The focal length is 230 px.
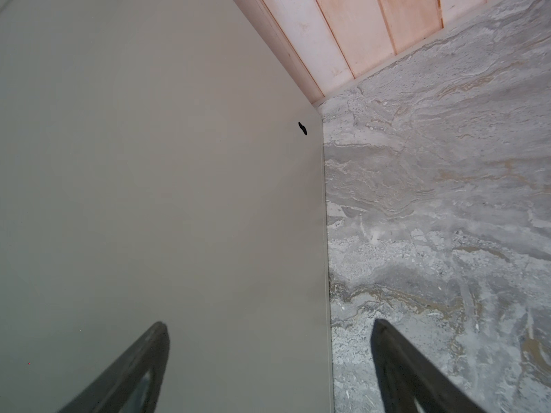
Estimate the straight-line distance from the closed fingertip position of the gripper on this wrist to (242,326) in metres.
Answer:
0.10

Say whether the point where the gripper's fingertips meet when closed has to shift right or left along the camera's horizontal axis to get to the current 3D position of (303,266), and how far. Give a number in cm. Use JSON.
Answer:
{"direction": "right", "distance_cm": 3.7}

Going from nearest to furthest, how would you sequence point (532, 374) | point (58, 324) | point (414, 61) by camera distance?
point (58, 324), point (532, 374), point (414, 61)

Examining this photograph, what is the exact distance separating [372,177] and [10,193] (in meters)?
0.34

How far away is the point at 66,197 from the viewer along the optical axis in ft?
0.36

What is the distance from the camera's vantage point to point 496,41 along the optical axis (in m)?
0.29

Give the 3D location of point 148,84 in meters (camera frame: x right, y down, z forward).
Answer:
(-0.092, -0.083, 0.161)

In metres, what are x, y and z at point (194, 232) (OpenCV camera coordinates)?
(-0.059, 0.018, 0.166)

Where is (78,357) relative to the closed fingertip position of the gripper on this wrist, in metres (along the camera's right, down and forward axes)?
(-0.085, 0.016, 0.008)

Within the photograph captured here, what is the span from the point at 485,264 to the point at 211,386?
25.7 cm

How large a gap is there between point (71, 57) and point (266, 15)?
339mm

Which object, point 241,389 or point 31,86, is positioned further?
point 241,389

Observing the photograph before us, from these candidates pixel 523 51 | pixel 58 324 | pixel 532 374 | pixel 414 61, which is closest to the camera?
pixel 58 324

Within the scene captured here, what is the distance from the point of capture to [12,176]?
0.319 feet

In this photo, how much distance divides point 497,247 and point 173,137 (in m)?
0.30

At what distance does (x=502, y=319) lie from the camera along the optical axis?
0.679 ft

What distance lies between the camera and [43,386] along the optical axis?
0.09m

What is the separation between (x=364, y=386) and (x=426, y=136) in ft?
0.93

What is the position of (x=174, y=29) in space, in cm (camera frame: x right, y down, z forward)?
(-8.7, -14.3, 19.2)

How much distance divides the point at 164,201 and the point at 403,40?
447mm

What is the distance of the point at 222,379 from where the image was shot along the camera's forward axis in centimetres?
15.9

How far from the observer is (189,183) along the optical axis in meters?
0.17

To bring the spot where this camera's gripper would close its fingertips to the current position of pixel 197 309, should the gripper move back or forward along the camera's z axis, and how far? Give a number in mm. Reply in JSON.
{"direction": "forward", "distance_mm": 60}

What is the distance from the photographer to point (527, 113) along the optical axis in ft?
0.81

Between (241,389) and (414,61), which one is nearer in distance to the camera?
(241,389)

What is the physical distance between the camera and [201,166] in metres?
0.18

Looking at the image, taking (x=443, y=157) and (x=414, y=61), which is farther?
(x=414, y=61)
